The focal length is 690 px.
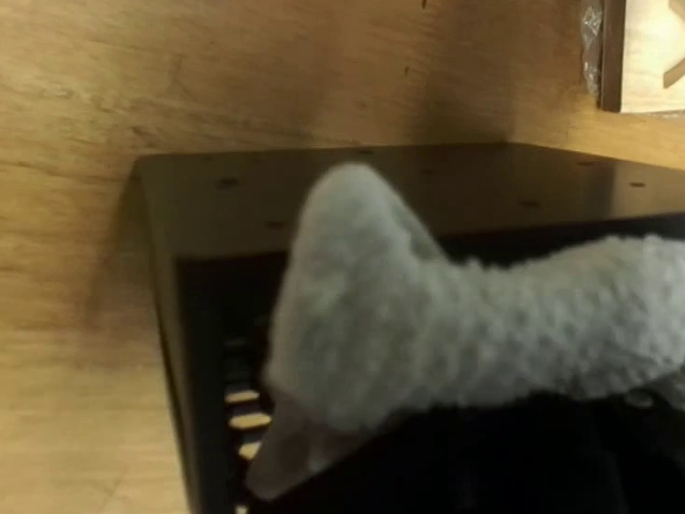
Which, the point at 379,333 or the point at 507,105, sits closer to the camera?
the point at 379,333

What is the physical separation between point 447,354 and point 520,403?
0.02 meters

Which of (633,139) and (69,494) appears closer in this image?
(69,494)

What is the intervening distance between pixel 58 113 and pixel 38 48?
0.71 inches

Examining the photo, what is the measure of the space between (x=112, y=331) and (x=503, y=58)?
0.17 metres

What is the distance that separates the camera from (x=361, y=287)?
0.11m

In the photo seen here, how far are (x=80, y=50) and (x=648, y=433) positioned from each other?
0.605 ft

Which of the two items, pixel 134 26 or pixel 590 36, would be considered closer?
pixel 134 26

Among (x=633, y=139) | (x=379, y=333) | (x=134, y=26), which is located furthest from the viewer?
(x=633, y=139)

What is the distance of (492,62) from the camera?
9.76 inches

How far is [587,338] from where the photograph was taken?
0.12 m

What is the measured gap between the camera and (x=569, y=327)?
116mm

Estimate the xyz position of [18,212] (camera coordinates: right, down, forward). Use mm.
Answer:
(-94, -13, 217)

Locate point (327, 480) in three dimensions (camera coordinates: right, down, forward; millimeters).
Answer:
(-2, 33, 103)

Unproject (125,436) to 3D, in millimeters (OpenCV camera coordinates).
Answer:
(-72, 61, 244)

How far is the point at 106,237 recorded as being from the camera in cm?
22.6

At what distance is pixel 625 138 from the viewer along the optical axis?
0.27 meters

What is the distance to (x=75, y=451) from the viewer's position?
0.24m

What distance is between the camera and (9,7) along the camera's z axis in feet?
0.67

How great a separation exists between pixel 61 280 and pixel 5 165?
0.04 m

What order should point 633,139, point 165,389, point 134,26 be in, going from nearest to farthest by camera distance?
1. point 134,26
2. point 165,389
3. point 633,139

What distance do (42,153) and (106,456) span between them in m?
0.10

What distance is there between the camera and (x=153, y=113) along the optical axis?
0.723 ft
